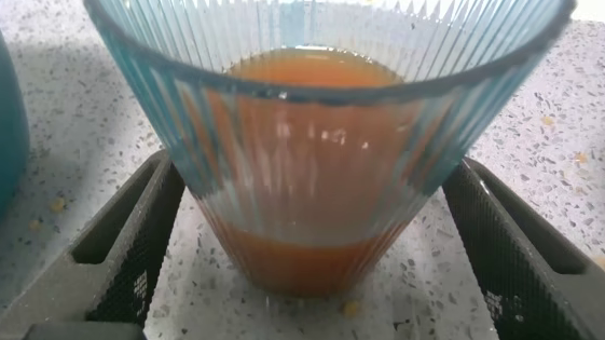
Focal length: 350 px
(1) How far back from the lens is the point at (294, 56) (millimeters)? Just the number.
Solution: 116
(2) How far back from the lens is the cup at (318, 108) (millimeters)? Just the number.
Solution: 41
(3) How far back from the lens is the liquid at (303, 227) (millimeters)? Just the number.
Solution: 70
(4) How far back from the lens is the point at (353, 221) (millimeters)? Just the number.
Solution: 70
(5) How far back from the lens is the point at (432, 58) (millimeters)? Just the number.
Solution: 101
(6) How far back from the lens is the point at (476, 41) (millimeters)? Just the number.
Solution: 85
